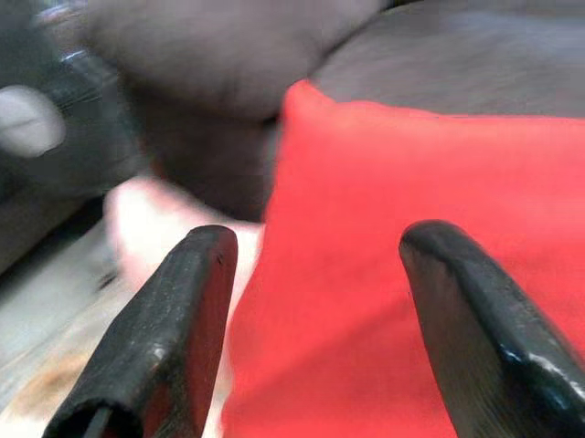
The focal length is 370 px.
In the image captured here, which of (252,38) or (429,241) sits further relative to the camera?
(252,38)

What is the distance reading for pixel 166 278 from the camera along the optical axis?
0.224 ft

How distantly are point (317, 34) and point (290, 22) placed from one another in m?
0.038

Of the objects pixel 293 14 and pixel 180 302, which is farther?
pixel 293 14

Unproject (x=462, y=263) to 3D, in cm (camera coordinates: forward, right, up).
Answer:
(7.2, 3.3, -0.9)

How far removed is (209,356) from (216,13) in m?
0.422

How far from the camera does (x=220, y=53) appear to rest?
1.345ft

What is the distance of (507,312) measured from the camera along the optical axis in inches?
2.39

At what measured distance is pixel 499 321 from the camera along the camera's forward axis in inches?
2.37

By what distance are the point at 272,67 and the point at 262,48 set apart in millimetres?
22

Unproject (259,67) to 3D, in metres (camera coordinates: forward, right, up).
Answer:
(0.407, -0.039, 0.164)

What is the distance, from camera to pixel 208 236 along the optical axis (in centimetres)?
8.4

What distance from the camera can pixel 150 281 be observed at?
69 mm

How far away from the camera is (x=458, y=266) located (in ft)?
0.236

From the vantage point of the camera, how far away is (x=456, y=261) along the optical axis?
0.241ft

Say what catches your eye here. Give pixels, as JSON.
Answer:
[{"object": "red pillow", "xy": [384, 265]}]

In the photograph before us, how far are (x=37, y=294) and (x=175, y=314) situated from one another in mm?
1004

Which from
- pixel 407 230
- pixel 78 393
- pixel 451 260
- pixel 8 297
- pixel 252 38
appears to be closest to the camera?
pixel 78 393
